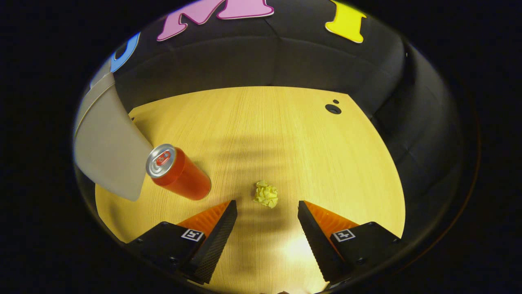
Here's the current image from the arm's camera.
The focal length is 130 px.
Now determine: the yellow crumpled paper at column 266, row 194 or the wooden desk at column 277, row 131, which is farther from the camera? the wooden desk
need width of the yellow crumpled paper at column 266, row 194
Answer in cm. 3.6 cm
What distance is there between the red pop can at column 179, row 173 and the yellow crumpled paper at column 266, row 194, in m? 0.120 m
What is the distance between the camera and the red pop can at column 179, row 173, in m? 0.125 m
